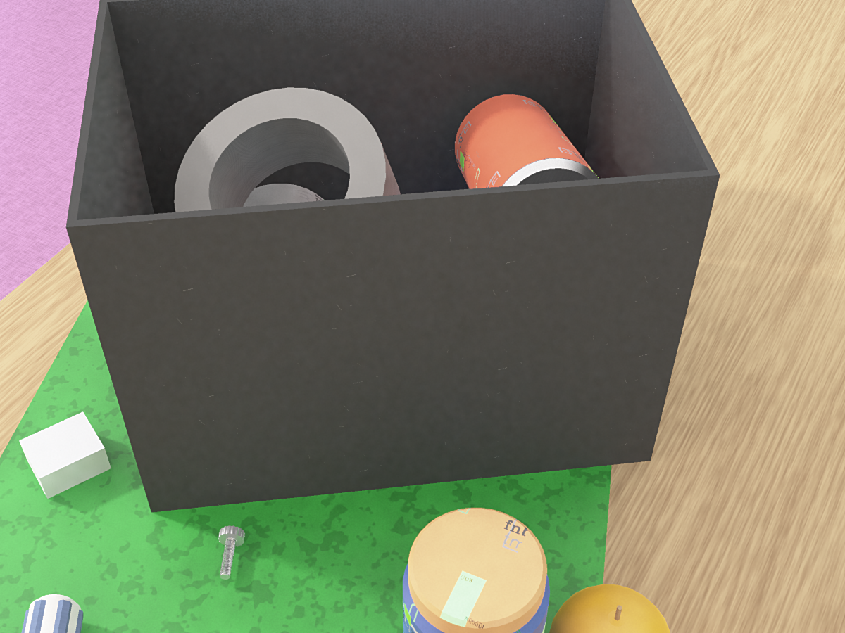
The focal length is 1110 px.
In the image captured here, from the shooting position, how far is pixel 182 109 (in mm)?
686

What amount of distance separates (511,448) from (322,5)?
281mm

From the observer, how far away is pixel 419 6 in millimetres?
657

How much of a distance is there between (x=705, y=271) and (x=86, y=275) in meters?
0.456

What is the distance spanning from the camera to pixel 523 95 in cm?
71.1

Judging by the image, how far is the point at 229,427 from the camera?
23.80 inches

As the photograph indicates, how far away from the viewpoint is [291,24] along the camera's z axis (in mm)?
654

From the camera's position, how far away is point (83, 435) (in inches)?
26.16

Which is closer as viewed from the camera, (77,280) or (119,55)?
(119,55)

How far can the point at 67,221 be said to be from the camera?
19.51 inches

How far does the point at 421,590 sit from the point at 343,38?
339mm

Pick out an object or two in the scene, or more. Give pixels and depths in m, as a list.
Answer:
- bolt (229,542): 0.624 m
- jar (475,576): 0.500 m

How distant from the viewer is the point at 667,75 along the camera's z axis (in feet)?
1.897

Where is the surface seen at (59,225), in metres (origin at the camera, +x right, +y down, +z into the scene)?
(-0.577, -0.145, 1.765)

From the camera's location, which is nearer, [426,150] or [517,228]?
[517,228]

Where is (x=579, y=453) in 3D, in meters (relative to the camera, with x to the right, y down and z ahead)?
(0.093, 0.082, 0.662)

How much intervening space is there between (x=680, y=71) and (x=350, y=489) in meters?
0.525

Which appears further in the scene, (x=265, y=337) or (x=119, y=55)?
(x=119, y=55)
